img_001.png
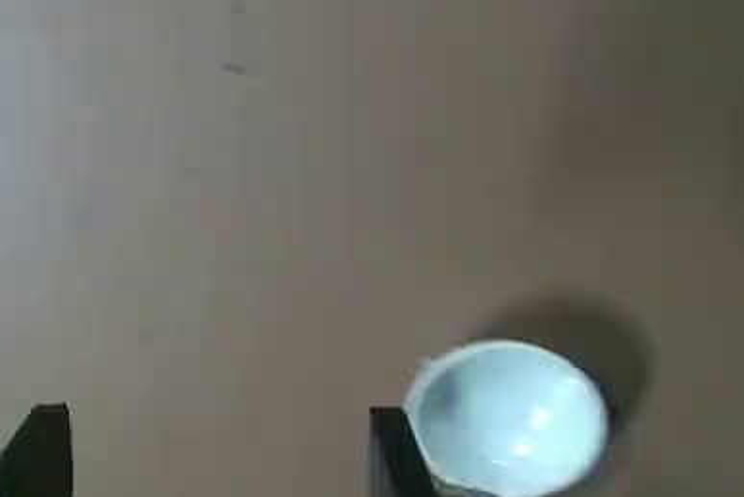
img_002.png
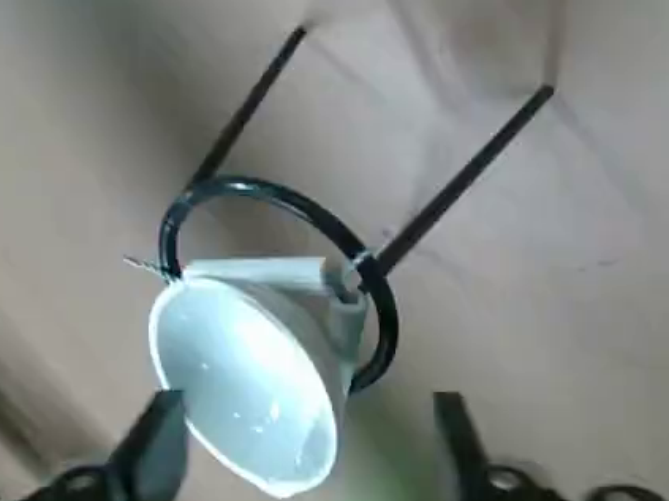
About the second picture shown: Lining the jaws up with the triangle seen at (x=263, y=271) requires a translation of 0.01m to the left and 0.03m up.
